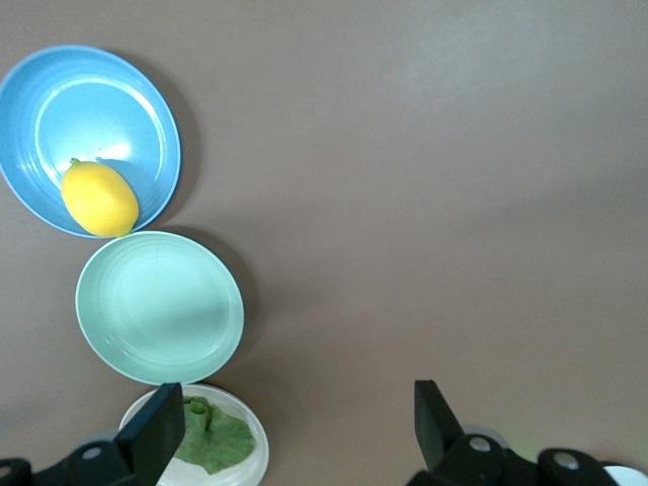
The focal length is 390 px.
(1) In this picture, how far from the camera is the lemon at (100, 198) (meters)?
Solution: approximately 0.393 meters
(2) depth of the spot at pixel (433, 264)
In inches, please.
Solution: approximately 18.5 inches
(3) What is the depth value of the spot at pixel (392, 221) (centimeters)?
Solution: approximately 45.7 centimeters
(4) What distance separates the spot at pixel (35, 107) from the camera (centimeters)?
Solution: approximately 42.0 centimeters
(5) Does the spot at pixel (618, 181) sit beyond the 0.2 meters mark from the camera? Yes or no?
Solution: yes
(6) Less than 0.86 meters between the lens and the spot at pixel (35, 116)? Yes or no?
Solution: yes
